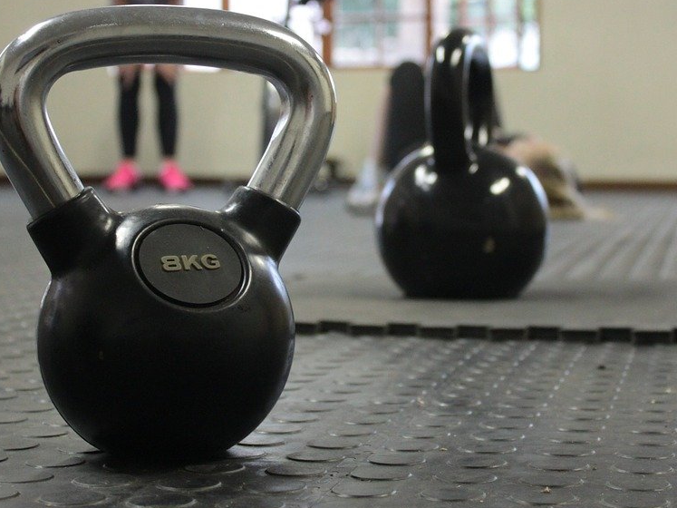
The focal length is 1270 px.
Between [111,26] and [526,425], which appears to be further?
[526,425]

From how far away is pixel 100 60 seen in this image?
950 millimetres

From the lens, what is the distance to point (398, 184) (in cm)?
201

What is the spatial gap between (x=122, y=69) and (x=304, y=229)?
3.69 metres

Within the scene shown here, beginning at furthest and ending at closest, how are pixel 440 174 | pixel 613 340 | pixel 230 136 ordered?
pixel 230 136 > pixel 440 174 > pixel 613 340

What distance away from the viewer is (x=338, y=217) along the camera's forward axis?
4780 millimetres

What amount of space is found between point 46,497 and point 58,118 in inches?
314

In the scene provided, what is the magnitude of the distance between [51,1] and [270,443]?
8.02 m

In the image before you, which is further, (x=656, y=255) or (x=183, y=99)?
(x=183, y=99)

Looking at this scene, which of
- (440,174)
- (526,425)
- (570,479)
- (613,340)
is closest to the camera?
(570,479)

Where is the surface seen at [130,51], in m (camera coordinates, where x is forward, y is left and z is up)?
(0.94, 0.15, 0.15)

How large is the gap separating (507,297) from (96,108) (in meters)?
6.82

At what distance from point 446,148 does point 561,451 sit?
3.19 ft

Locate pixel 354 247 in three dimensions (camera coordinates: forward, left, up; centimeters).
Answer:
(333, -4, 2)

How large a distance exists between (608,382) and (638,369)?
0.10 metres

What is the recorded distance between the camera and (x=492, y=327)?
1680 mm

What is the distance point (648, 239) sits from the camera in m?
3.62

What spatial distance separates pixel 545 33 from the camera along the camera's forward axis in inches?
316

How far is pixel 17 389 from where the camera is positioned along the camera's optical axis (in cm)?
130

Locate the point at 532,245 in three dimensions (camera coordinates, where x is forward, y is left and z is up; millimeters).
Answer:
(1999, -307, 13)

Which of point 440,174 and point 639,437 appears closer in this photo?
point 639,437

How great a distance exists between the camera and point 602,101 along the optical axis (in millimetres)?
8028

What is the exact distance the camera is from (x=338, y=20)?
8.41 meters
